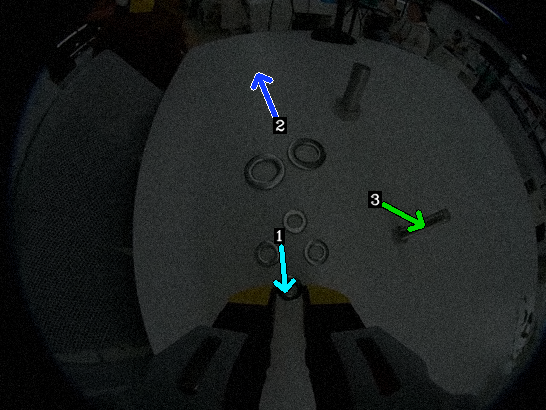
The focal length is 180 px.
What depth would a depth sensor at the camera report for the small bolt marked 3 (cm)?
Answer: 9.8 cm.
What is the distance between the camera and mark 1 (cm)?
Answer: 12.4 cm.
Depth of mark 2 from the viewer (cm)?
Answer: 21.4 cm.
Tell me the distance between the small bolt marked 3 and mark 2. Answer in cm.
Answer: 27.1 cm.
